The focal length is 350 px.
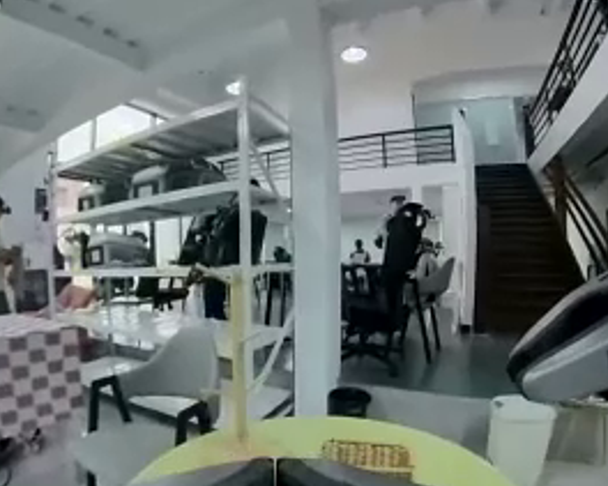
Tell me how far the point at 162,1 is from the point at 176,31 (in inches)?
14.38

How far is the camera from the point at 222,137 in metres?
2.143

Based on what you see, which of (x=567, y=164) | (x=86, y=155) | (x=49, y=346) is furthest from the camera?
(x=567, y=164)

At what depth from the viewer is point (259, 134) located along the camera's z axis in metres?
2.158

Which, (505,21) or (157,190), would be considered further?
(505,21)

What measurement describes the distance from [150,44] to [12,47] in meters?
1.170

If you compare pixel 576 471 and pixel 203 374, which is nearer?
pixel 203 374

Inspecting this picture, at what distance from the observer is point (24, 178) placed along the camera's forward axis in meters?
4.552

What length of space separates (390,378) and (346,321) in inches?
19.18

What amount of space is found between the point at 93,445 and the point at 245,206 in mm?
1192

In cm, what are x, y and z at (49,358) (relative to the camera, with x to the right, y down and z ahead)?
(-119.2, 51.9, 132.4)

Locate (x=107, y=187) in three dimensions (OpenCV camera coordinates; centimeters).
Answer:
(-144.6, -44.0, 235.1)

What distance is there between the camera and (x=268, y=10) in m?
2.174

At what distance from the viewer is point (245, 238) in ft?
5.353

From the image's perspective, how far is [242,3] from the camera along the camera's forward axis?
2.257 m

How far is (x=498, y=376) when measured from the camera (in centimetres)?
210.3

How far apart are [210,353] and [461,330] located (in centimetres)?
309.5

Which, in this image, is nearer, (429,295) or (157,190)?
(157,190)

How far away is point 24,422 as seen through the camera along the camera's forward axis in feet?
3.781

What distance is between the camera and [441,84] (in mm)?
8044

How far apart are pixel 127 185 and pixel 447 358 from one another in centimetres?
272.4

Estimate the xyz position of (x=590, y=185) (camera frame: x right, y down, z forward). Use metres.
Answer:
(4.504, -1.007, 4.740)

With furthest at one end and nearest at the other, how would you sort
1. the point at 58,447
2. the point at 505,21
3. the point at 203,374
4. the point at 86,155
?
1. the point at 505,21
2. the point at 86,155
3. the point at 58,447
4. the point at 203,374
